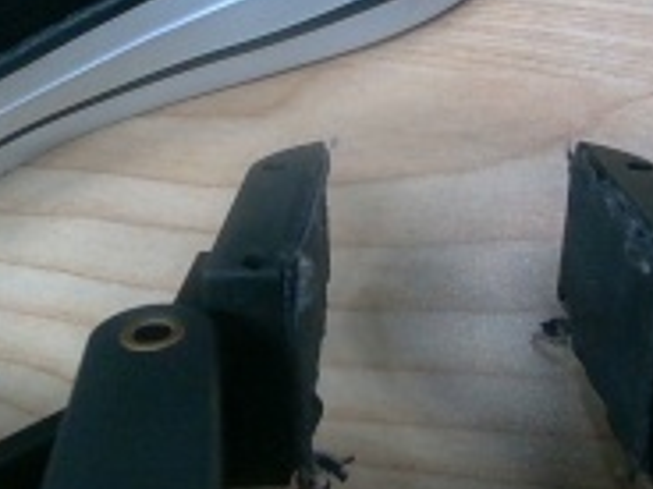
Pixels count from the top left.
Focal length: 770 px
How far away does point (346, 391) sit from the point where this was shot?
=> 11.5 cm.
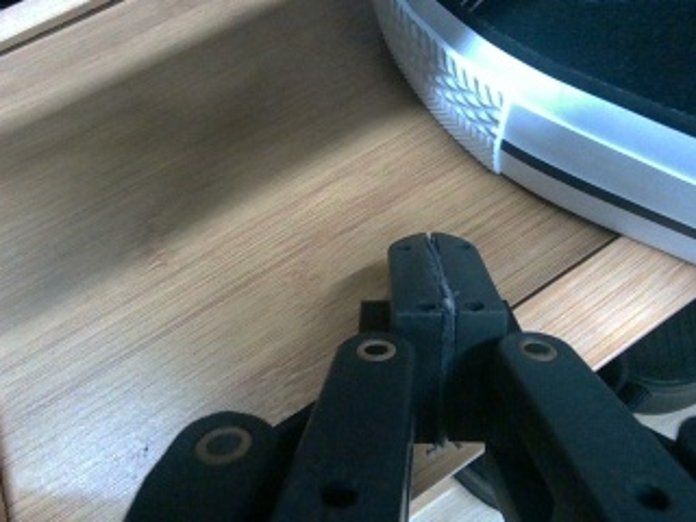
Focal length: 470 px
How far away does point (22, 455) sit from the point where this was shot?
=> 11.1 cm.
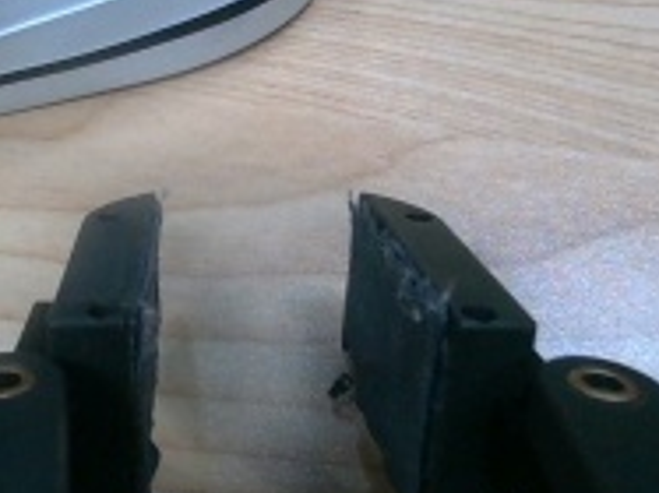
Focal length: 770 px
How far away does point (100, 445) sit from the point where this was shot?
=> 7.1 cm.
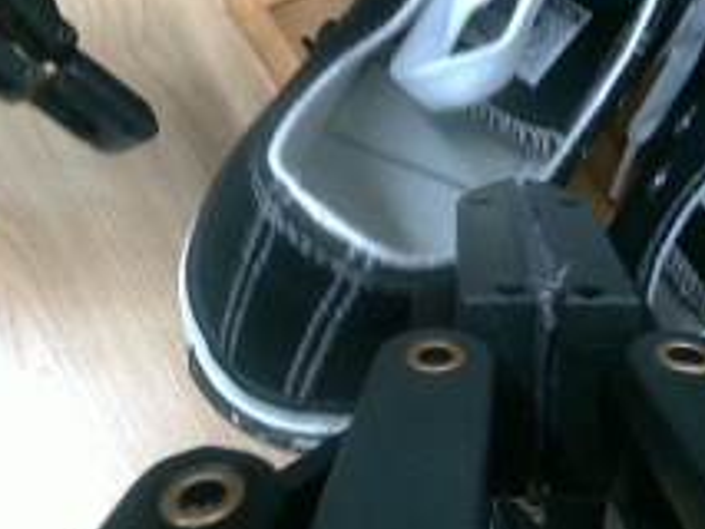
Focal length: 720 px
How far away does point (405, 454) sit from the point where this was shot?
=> 6.2 cm.
